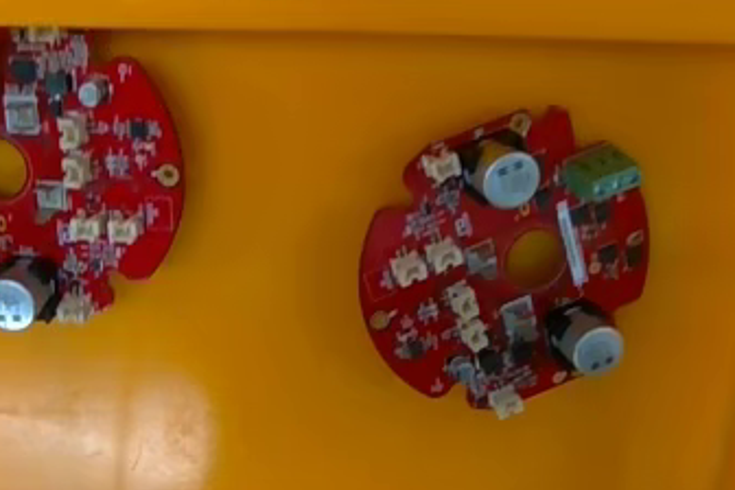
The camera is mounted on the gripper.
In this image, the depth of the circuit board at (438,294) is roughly 25.1 cm.
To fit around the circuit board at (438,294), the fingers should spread 8.8 cm.
